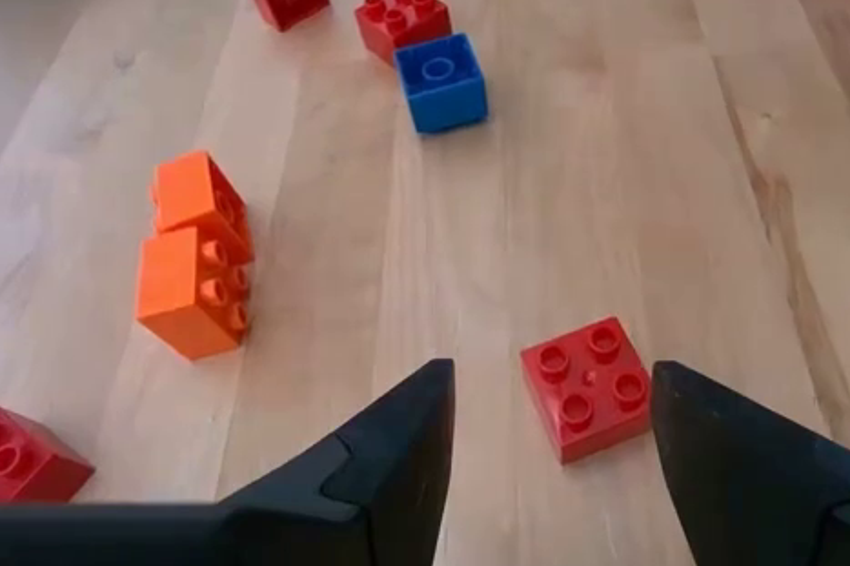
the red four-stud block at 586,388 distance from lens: 17 centimeters
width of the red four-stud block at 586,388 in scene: 3 centimeters
